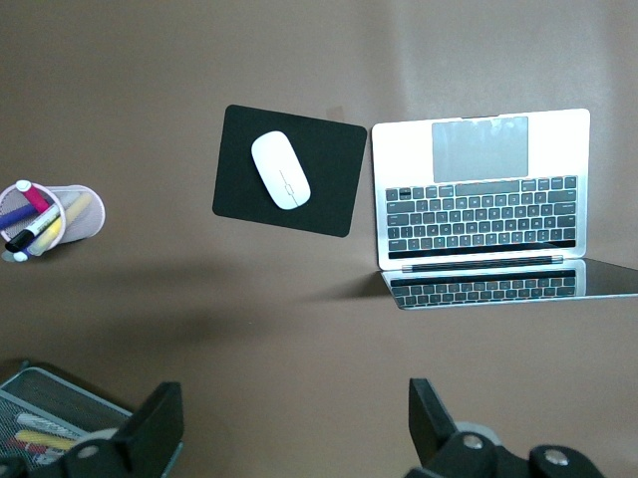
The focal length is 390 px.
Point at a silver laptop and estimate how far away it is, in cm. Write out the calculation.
Location: (481, 196)
Opposite edges: (376, 216), (586, 202)
Apparent span = sqrt((586 - 376)**2 + (216 - 202)**2) = 210 px
Physical span ~ 30.2 cm
Depth = focal length * physical span / apparent span = 390 * 30.2 / 210 = 56.1 cm
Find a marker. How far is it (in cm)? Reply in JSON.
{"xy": [32, 194], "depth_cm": 48.5}
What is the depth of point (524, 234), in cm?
55.9
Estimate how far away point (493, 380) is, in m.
0.60
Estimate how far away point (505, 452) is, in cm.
10.7
